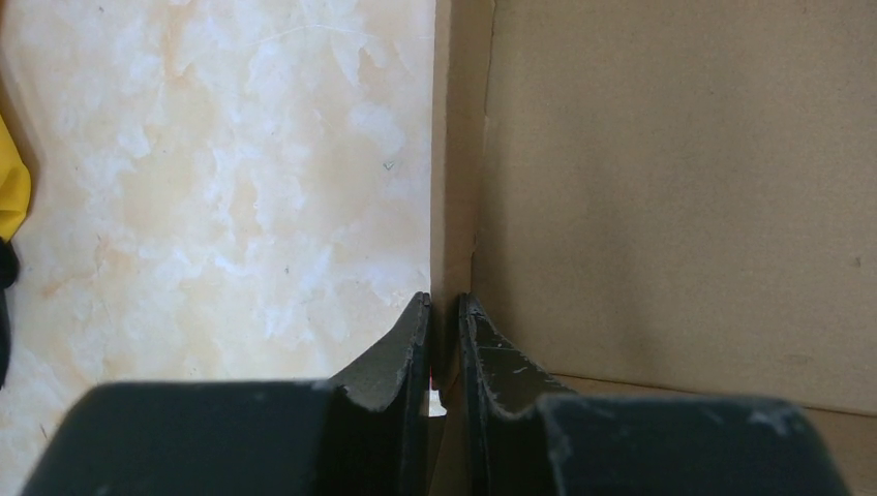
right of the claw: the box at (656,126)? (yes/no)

yes

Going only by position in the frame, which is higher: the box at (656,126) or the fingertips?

the box at (656,126)

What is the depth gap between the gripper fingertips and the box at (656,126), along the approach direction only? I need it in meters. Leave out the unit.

0.038

